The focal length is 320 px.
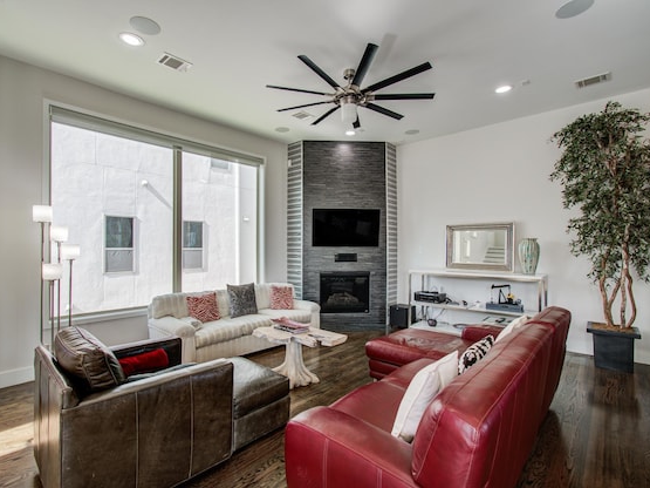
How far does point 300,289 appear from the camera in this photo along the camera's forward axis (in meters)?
5.50

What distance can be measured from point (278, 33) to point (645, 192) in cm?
412

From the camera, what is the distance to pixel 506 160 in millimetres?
4873

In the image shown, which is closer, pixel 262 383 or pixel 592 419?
pixel 262 383

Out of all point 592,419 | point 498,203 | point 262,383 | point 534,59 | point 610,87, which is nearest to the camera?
point 262,383

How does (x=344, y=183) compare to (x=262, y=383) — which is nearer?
(x=262, y=383)

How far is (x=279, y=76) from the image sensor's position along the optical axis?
3404 mm

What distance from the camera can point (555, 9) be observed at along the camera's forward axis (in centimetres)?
252

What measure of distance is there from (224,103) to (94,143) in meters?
1.60

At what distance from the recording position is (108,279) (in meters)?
3.73

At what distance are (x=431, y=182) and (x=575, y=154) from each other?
198 centimetres

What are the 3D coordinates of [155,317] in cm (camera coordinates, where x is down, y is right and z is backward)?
(86, -200, -366)

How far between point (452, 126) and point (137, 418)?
520 centimetres

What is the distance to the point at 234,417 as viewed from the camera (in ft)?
6.68

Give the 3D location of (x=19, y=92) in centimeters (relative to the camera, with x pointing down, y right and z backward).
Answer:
(-152, -307, -305)

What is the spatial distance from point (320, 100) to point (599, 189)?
3.36 meters

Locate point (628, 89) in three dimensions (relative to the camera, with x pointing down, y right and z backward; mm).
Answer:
(-1782, 3488, -3945)

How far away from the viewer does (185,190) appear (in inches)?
175

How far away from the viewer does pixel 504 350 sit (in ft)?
4.99

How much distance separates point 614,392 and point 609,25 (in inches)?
126

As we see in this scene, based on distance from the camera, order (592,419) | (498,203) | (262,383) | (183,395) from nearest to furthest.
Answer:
(183,395)
(262,383)
(592,419)
(498,203)

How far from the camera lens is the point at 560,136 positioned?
14.3 ft

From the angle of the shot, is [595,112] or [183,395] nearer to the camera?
[183,395]
